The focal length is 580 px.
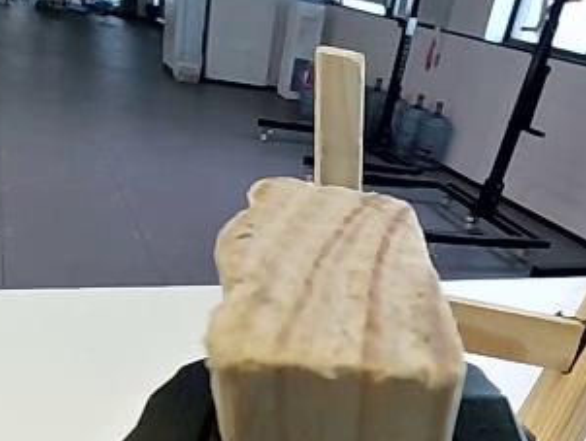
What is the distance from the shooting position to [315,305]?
6.5 cm

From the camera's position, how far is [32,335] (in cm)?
41.6

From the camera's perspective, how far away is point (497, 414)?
69 mm

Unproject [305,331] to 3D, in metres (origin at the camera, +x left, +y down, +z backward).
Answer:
(-0.001, 0.012, -0.061)

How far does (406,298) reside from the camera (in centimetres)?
6.7

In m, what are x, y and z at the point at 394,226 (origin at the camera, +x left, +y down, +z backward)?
(-0.015, 0.001, -0.085)

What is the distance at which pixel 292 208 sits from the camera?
0.292 ft

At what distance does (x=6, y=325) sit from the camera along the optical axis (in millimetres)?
421

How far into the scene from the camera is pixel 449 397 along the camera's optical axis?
59 mm

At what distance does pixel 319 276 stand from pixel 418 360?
0.017 m

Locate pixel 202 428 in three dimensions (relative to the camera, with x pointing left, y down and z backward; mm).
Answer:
(11, 25, -68)

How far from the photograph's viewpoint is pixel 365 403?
5.9cm

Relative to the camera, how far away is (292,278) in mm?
70
